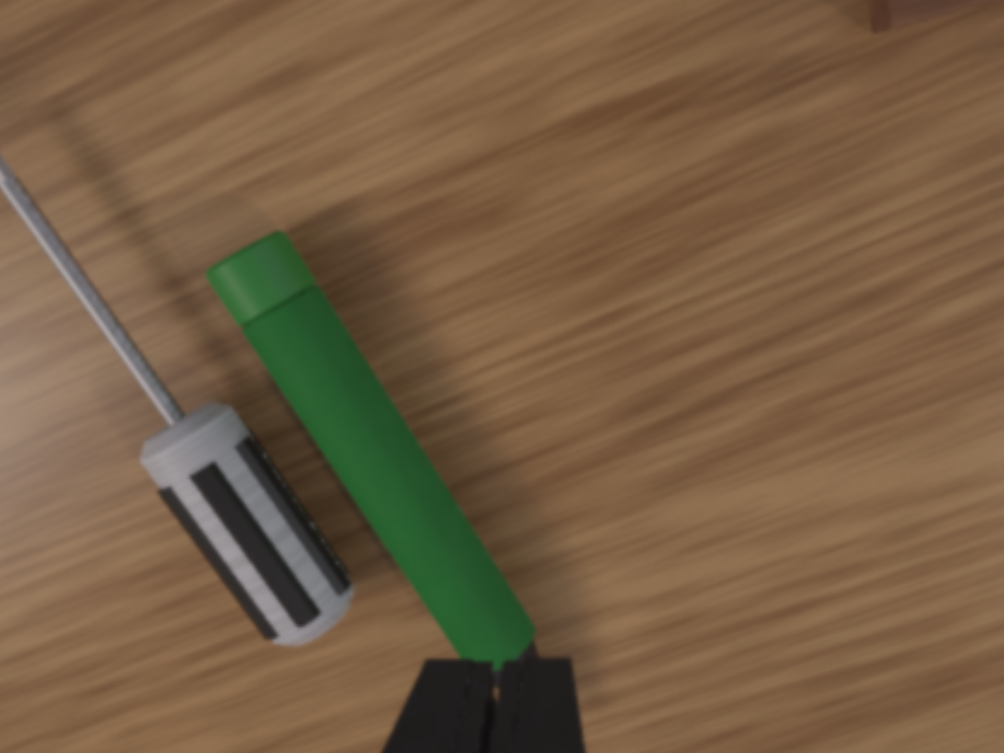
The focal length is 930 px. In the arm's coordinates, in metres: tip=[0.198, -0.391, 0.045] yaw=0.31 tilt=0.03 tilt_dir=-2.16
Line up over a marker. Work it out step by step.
Marker: at (371, 449)
Spot straight below the gripper: (557, 396)
Error right in the picture ≈ -0.038 m
Error up in the picture ≈ -0.006 m
Picture right, in the arm's axes = (cos(yaw), sin(yaw)) = (cos(0.31), sin(0.31)) = (0.952, 0.305)
Picture up, in the arm's axes = (-sin(yaw), cos(yaw)) = (-0.305, 0.952)
Move = error right * picture right + error up * picture up = -0.038 * (0.952, 0.305) + (-0.006) * (-0.305, 0.952) = (-0.034, -0.017) m
New position = tip + move = (0.198, -0.391) + (-0.034, -0.017) = (0.164, -0.408) m
Distance to move = sqrt((-0.034)^2 + (-0.017)^2) = 0.038 m
Lined up already (within 0.02 m)? 0.038 >= 0.02, so no
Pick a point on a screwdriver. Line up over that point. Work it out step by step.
Screwdriver: at (211, 473)
Spot straight below the gripper: (557, 396)
Error right in the picture ≈ -0.070 m
Error up in the picture ≈ -0.009 m
Picture right, in the arm's axes = (cos(yaw), sin(yaw)) = (cos(0.31), sin(0.31)) = (0.952, 0.305)
Picture up, in the arm's axes = (-sin(yaw), cos(yaw)) = (-0.305, 0.952)
Move = error right * picture right + error up * picture up = -0.070 * (0.952, 0.305) + (-0.009) * (-0.305, 0.952) = (-0.064, -0.030) m
New position = tip + move = (0.198, -0.391) + (-0.064, -0.030) = (0.134, -0.421) m
Distance to move = sqrt((-0.064)^2 + (-0.030)^2) = 0.071 m
Lined up already (within 0.02 m)? 0.071 >= 0.02, so no
